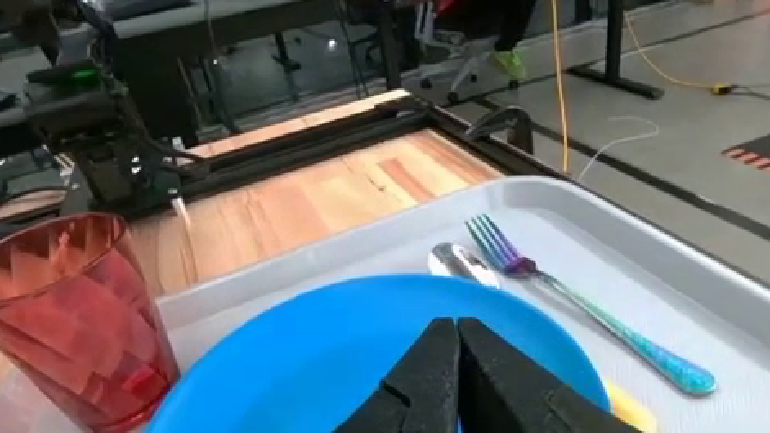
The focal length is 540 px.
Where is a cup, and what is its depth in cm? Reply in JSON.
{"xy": [49, 294], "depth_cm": 25.6}
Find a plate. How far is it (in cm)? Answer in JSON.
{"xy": [290, 374], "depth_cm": 33.4}
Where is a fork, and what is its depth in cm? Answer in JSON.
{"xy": [692, 379], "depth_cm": 28.7}
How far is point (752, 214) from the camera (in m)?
1.844
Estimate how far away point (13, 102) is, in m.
0.760
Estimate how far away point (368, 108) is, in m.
0.731
